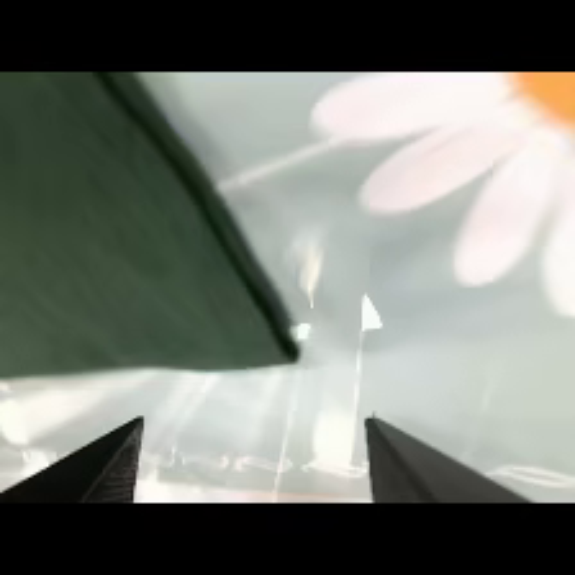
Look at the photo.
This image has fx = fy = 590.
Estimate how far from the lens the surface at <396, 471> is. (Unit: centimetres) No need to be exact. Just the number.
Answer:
17
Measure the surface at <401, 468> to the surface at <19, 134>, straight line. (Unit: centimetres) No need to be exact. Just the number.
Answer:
17
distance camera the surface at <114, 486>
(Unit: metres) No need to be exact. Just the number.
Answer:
0.16
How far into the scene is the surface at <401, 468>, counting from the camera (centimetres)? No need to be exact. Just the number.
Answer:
16
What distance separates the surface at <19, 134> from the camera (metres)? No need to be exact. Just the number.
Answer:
0.21
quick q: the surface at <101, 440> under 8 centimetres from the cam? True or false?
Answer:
False.
